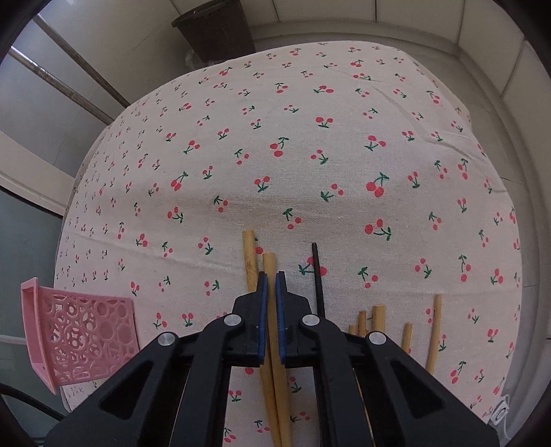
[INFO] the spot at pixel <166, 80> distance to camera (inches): 23
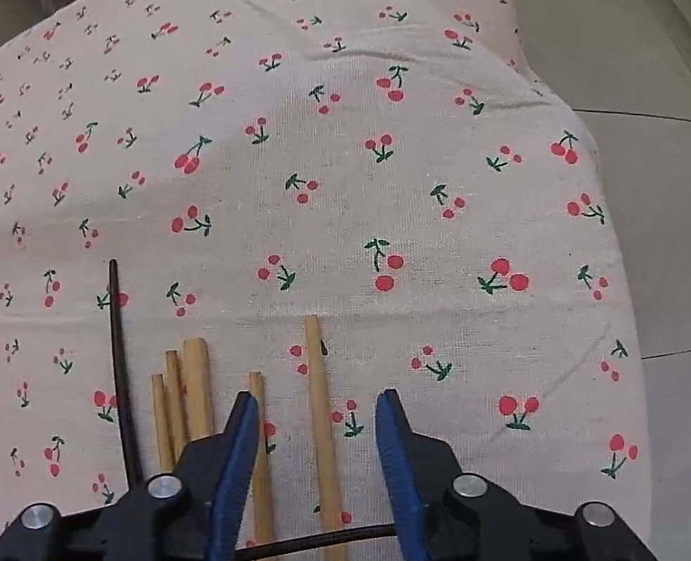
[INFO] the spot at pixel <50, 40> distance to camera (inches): 9
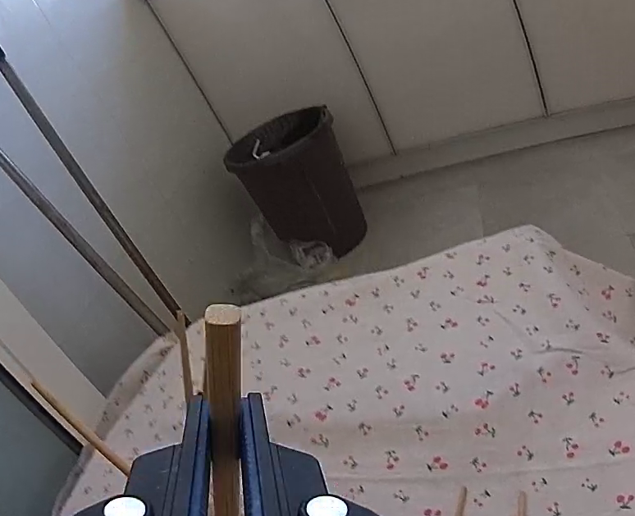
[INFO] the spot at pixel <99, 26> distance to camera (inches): 37
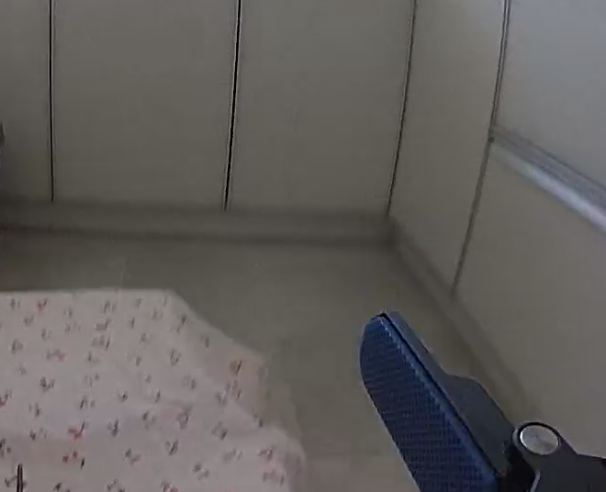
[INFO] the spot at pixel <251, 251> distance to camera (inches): 53
